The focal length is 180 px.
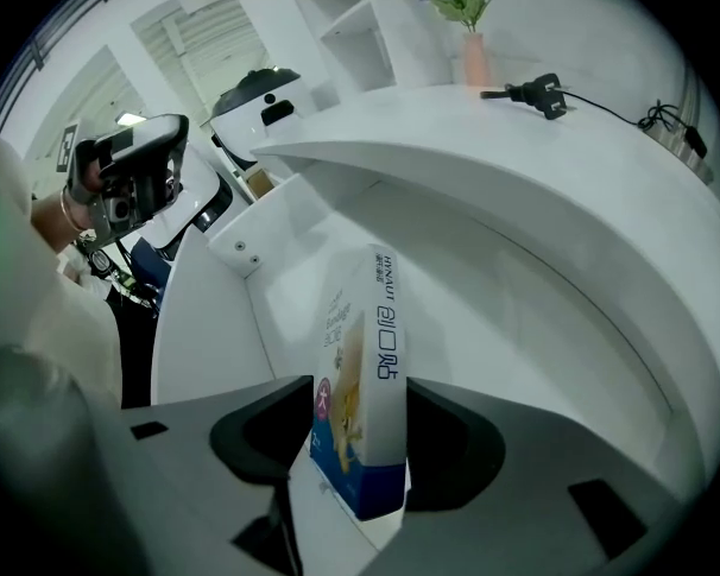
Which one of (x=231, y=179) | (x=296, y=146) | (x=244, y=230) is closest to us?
(x=296, y=146)

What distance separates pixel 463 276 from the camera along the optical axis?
0.146m

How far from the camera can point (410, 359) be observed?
0.415 ft

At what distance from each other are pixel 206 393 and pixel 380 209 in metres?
0.256

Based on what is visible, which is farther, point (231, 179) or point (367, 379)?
point (231, 179)

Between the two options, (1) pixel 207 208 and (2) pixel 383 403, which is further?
(1) pixel 207 208

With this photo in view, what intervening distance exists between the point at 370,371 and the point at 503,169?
85 mm

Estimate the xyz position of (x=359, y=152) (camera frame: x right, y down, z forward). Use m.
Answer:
(0.000, -0.065, 0.074)

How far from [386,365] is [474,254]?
0.452 feet

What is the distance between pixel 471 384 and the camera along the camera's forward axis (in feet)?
0.342

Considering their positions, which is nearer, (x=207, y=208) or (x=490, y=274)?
(x=490, y=274)

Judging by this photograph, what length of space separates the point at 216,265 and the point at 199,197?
2.766ft

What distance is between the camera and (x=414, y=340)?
13.3cm

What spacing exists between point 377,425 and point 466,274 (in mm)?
137

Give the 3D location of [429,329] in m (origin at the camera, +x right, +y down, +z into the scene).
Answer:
(0.054, 0.032, 0.133)

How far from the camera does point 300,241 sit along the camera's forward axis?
9.78 inches

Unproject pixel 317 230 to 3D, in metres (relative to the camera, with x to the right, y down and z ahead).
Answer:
(-0.061, -0.083, 0.248)

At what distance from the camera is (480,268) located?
0.471 ft

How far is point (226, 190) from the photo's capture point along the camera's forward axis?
73.9cm

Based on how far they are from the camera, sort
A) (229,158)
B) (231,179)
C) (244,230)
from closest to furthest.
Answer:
(244,230)
(229,158)
(231,179)

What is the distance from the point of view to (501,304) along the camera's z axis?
122 millimetres

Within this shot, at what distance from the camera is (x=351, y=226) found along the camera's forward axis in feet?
0.753

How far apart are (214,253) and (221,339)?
141 millimetres
